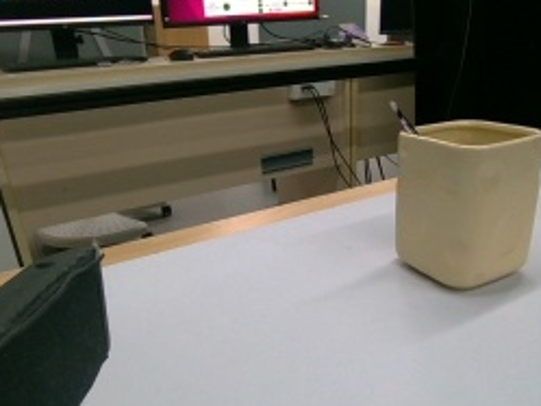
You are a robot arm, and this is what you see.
**Question:** What's the minimum gripper opening that fits around the cream square cup @ (468, 185) in cm?
**Answer:** 9.8

